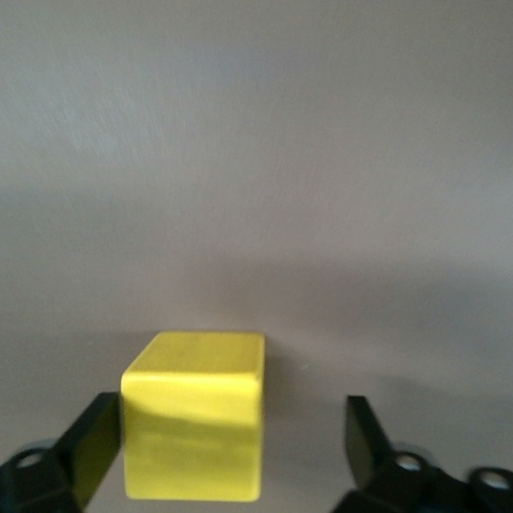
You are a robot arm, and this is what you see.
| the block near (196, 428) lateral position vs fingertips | left 1.3 cm |
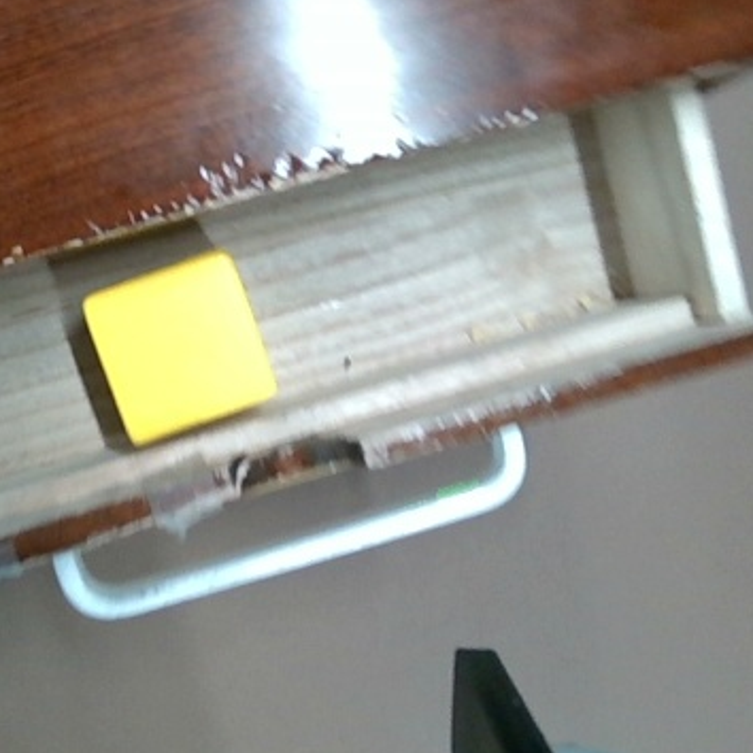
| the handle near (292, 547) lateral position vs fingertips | right 1.8 cm |
